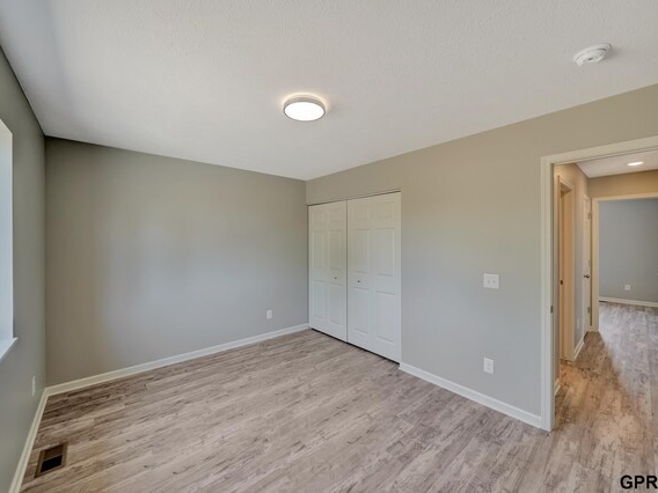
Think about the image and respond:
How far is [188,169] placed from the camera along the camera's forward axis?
3.41 meters

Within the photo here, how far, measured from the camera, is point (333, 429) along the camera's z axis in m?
2.19

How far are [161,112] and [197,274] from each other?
1938 mm

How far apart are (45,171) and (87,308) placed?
4.36ft

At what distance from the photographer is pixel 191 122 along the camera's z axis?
233 centimetres

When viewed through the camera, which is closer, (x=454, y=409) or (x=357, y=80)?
(x=357, y=80)

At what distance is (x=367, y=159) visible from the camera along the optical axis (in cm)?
338

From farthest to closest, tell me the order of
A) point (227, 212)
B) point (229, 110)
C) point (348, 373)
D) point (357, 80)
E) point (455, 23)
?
1. point (227, 212)
2. point (348, 373)
3. point (229, 110)
4. point (357, 80)
5. point (455, 23)

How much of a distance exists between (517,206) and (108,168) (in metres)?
3.85

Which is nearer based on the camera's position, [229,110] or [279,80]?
[279,80]

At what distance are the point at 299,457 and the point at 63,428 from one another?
184 cm

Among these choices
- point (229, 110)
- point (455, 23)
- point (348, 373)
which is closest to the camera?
point (455, 23)

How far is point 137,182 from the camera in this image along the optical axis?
3.09 metres

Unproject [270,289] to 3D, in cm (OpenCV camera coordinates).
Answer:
(-85, 63, 417)

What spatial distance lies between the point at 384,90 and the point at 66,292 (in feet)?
10.9

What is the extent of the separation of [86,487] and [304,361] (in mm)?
2045

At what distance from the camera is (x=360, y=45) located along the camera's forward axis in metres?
1.41

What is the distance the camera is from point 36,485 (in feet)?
5.50

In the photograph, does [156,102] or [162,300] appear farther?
[162,300]

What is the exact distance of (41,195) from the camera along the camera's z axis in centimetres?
245

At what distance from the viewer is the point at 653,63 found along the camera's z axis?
5.02 ft

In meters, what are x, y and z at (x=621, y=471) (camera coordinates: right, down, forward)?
(1.80, 1.39, 1.75)

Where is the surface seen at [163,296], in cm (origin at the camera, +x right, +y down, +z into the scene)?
(-188, 57, 327)
